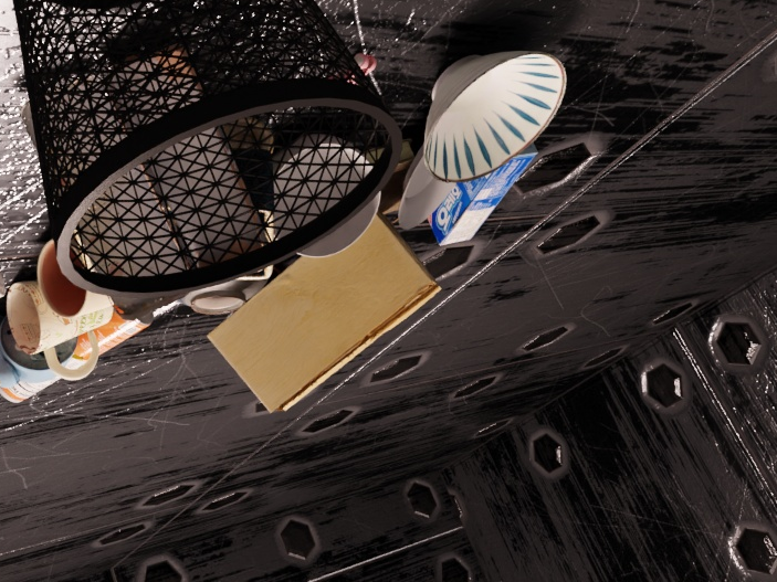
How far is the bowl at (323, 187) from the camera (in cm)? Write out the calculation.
Opposite edges: (321, 134), (321, 257)
Real size ~ 13.4 cm
Size in the image = 257 - 134 = 123 px
Focal length ~ 1010 px
Depth = focal length * real size / size in the image = 1010 * 13.4 / 123 = 110.0 cm
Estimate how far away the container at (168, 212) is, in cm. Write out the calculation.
Opposite edges: (76, 259), (241, 175)
Real size ~ 17.9 cm
Size in the image = sqrt((241 - 76)**2 + (259 - 175)**2) = 185 px
Depth = focal length * real size / size in the image = 1010 * 17.9 / 185 = 97.7 cm
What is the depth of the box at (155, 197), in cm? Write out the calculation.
Opposite edges: (164, 49), (164, 299)
Real size ~ 21.4 cm
Size in the image = 299 - 49 = 250 px
Depth = focal length * real size / size in the image = 1010 * 21.4 / 250 = 86.5 cm
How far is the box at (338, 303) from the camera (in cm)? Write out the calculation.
Opposite edges: (240, 378), (408, 247)
Real size ~ 25.4 cm
Size in the image = sqrt((408 - 240)**2 + (378 - 247)**2) = 213 px
Depth = focal length * real size / size in the image = 1010 * 25.4 / 213 = 120.4 cm
